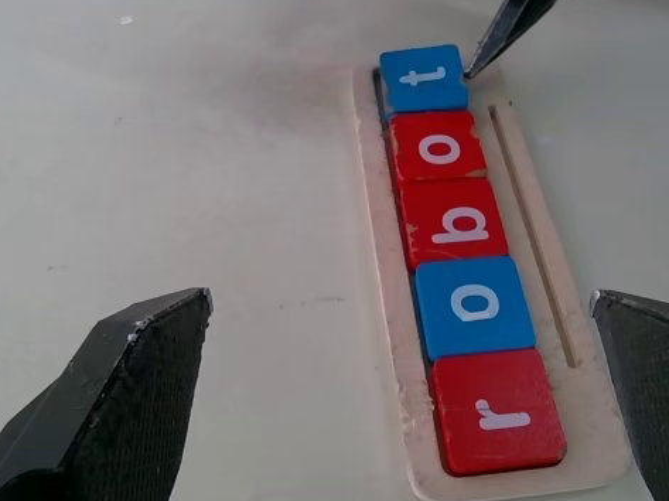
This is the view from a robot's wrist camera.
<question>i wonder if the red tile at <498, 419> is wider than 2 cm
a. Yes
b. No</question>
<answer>a.</answer>
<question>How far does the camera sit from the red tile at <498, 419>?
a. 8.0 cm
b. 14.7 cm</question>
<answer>b.</answer>
